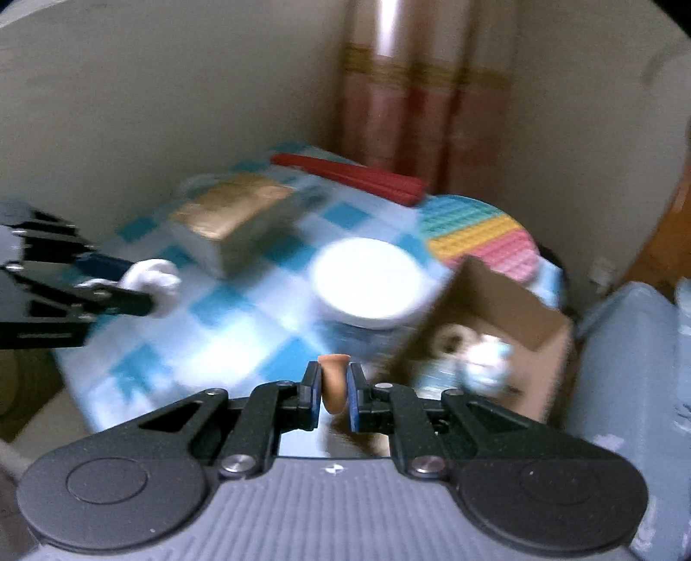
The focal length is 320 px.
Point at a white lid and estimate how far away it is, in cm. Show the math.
Location: (368, 283)
Opposite edges: (310, 273), (423, 292)
Apparent span = √((423 − 310)² + (292 − 273)²) = 115 px
True span ≈ 9.6 cm
Distance from the camera = focal length × true span / apparent span = 320 × 9.6 / 115 = 26.7 cm
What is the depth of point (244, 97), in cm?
44.8
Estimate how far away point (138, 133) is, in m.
0.338
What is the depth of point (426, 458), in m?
0.062
